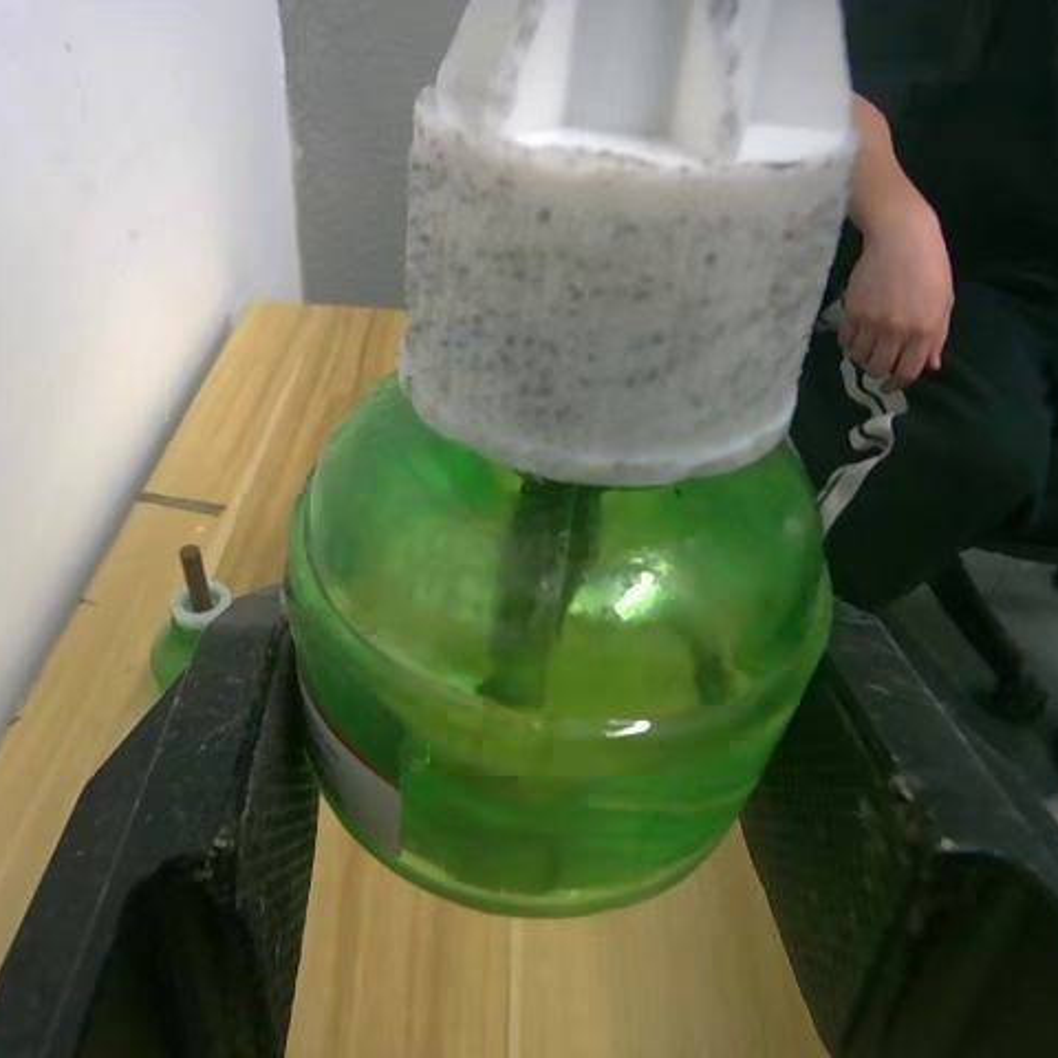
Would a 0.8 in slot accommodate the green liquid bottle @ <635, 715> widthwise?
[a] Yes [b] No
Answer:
[b]
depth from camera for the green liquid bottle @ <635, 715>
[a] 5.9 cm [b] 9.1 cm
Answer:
[a]
